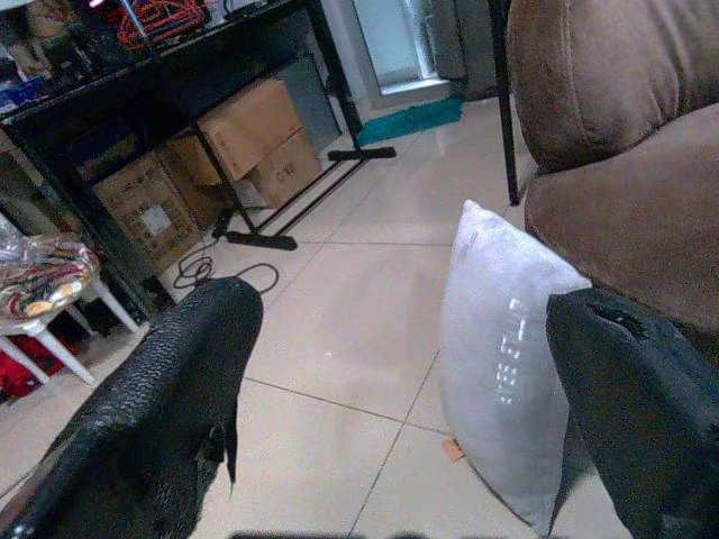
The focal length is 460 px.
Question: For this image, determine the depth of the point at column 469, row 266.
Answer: Looks like 0.615 meters.

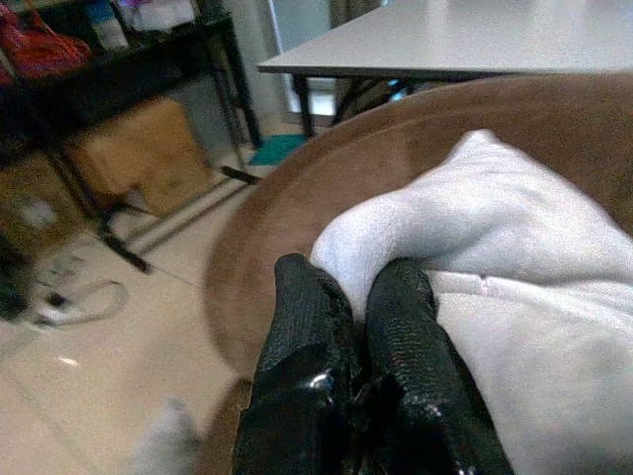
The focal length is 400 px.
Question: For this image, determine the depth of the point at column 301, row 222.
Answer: Looks like 0.545 meters.

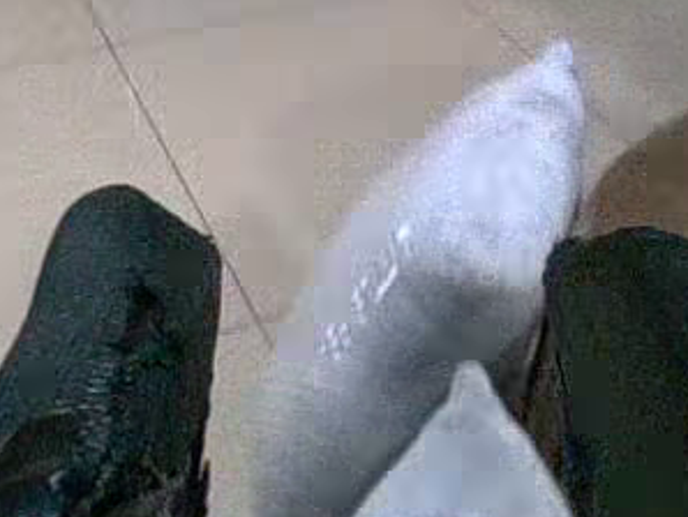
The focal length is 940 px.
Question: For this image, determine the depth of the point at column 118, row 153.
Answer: Looks like 1.150 meters.

